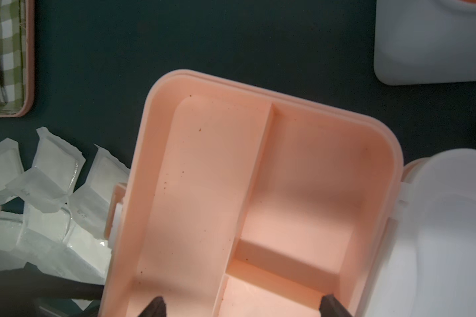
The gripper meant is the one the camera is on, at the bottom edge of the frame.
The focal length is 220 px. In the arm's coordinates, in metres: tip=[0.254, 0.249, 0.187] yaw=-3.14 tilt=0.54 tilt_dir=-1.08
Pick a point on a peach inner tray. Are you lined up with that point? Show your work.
Peach inner tray: pixel (262, 188)
Spot straight below the gripper: (265, 259)
Error right in the image ≈ -0.003 m
Error up in the image ≈ 0.049 m
Image right, in the arm's axes = (cos(yaw), sin(yaw)) = (cos(-3.14), sin(-3.14)) = (-1.000, -0.002)
Image up, in the arm's axes = (-sin(yaw), cos(yaw)) = (0.002, -1.000)
Move = error right * image right + error up * image up = -0.003 * (-1.000, -0.002) + 0.049 * (0.002, -1.000) = (0.003, -0.049) m
New position = tip + move = (0.254, 0.249) + (0.003, -0.049) = (0.257, 0.200) m
Distance to move = sqrt(0.003^2 + (-0.049)^2) = 0.049 m
Lined up (within 0.02 m)? 0.049 >= 0.02, so no
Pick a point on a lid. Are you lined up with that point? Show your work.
Lid: pixel (457, 313)
Spot straight below the gripper: (265, 259)
Error right in the image ≈ 0.120 m
Error up in the image ≈ -0.024 m
Image right, in the arm's axes = (cos(yaw), sin(yaw)) = (cos(-3.14), sin(-3.14)) = (-1.000, -0.002)
Image up, in the arm's axes = (-sin(yaw), cos(yaw)) = (0.002, -1.000)
Move = error right * image right + error up * image up = 0.120 * (-1.000, -0.002) + (-0.024) * (0.002, -1.000) = (-0.120, 0.024) m
New position = tip + move = (0.254, 0.249) + (-0.120, 0.024) = (0.134, 0.273) m
Distance to move = sqrt((-0.120)^2 + 0.024^2) = 0.122 m
Lined up (within 0.02 m)? 0.122 >= 0.02, so no
